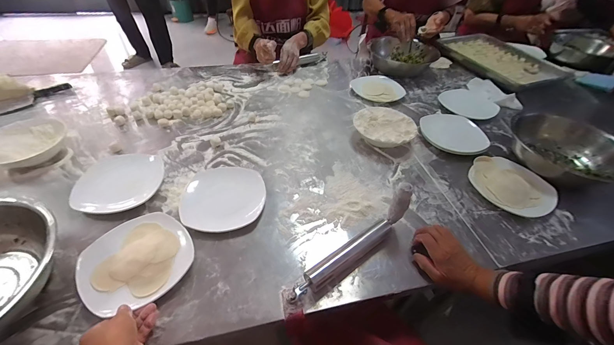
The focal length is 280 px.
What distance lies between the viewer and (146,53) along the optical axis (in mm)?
2417

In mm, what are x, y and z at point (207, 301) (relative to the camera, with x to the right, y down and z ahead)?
(-170, 221, 470)

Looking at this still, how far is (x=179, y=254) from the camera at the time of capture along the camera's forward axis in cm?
50.3

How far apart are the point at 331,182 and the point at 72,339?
549mm

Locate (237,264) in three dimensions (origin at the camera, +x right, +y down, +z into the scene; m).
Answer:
(-0.133, 0.175, 0.525)

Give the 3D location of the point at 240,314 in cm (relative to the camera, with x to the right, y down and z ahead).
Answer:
(-11.0, 23.8, 46.1)

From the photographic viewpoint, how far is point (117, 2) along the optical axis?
2166 mm

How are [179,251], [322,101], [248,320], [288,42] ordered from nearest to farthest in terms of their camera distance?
[248,320] → [179,251] → [322,101] → [288,42]

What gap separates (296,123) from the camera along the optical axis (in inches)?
34.35

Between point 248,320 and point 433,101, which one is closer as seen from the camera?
point 248,320

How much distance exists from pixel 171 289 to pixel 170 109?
56.8 centimetres

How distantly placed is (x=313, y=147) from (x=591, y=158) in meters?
0.799

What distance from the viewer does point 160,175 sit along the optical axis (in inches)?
24.97

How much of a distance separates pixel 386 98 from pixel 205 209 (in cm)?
70.9

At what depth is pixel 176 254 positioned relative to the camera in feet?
1.646

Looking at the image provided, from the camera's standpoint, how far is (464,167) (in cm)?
74.8

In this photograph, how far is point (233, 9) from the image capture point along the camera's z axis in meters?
1.132

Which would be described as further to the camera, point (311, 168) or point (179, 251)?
point (311, 168)

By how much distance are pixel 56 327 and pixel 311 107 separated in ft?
2.601

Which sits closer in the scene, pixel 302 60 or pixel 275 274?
pixel 275 274

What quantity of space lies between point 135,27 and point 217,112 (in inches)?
82.48

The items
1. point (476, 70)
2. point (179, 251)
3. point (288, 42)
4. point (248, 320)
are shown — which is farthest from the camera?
point (476, 70)

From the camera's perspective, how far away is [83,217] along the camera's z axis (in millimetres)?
568
